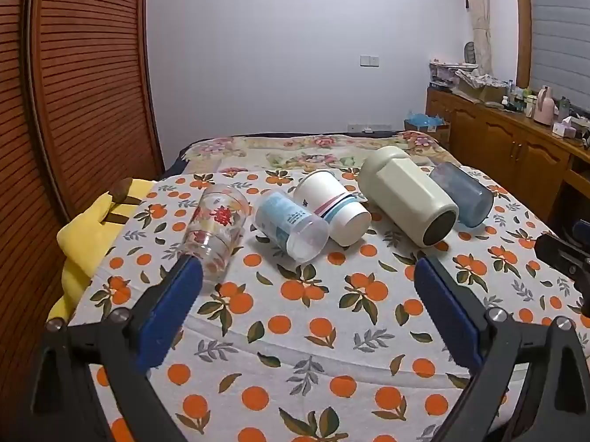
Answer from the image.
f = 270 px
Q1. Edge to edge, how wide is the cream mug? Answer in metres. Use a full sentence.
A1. A grasp on the cream mug requires a jaw opening of about 0.073 metres.

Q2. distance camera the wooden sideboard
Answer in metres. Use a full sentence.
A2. Seen from the camera, the wooden sideboard lies at a depth of 1.326 metres.

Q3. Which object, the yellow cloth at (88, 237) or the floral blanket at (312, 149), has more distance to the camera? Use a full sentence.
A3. Measured from the camera, the farther of the yellow cloth at (88, 237) and the floral blanket is the floral blanket.

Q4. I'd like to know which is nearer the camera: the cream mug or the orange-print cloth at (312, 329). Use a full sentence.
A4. Of the cream mug and the orange-print cloth at (312, 329), the camera is closer to the orange-print cloth.

